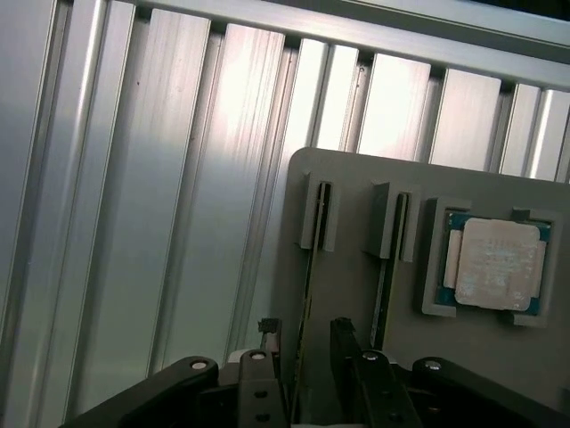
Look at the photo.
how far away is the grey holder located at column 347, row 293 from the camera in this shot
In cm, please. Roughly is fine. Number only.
18
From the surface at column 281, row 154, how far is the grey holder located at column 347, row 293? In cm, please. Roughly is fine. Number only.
8
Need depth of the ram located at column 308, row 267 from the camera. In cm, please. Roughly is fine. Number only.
17
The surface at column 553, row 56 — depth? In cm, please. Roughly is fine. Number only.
19
